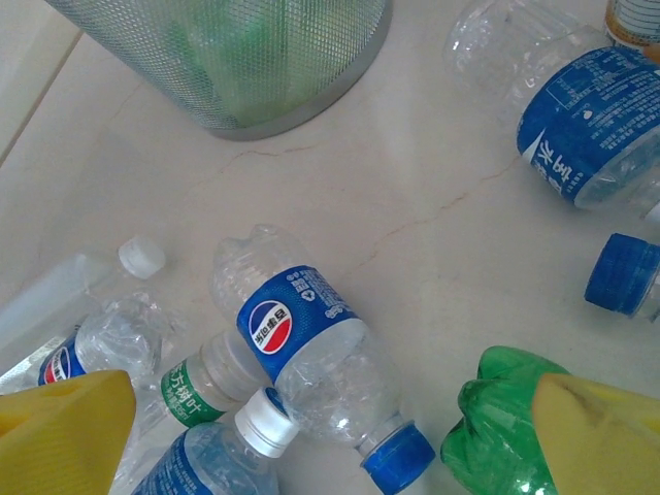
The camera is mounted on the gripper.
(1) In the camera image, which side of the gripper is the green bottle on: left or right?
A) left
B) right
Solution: B
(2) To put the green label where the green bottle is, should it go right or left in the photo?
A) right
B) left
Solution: A
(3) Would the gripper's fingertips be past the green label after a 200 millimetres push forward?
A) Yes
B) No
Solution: A
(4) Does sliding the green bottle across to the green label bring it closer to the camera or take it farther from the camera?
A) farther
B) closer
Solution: A
